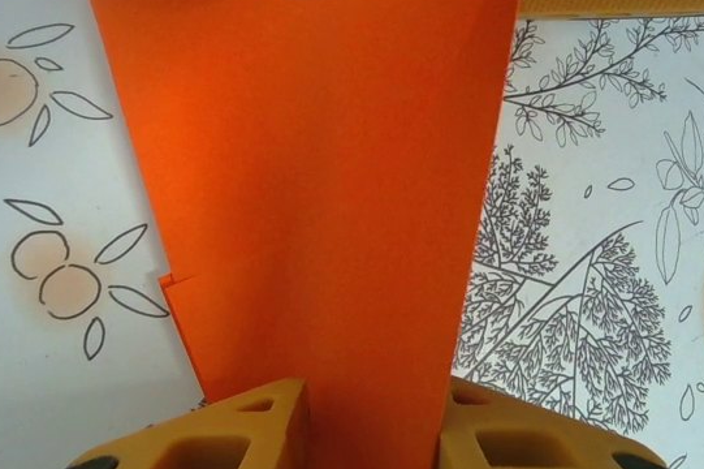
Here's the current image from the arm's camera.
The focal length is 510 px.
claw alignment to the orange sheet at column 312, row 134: 1 centimetre to the left and 4 centimetres up
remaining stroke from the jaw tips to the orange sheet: 2 centimetres
